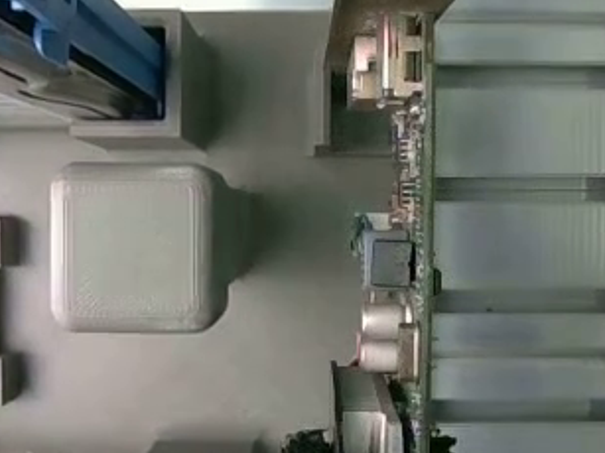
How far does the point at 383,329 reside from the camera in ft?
0.481

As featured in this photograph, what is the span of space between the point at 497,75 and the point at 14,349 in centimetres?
19.5

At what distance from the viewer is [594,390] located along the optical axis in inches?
10.71

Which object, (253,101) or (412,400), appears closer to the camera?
(412,400)

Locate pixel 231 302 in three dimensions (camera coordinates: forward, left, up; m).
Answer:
(0.272, 0.025, -0.027)

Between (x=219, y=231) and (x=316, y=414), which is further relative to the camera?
(x=316, y=414)

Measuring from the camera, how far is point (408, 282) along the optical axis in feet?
0.470

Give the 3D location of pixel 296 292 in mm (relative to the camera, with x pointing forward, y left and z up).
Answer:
(272, 2, -23)

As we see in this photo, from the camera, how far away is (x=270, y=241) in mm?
271

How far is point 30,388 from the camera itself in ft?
0.900

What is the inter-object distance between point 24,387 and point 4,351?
0.014 metres

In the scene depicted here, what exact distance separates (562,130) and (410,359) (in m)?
0.159

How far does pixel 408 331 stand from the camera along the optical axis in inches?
5.55

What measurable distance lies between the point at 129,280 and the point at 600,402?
203 millimetres

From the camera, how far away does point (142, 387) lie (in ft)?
0.897

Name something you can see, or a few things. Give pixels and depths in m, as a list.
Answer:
- plain grey block (136, 247): 0.131 m
- gpu (399, 331): 0.143 m
- grey tray (272, 353): 0.272 m

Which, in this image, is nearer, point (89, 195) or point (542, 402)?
point (89, 195)

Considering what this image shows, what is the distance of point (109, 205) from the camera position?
131 mm
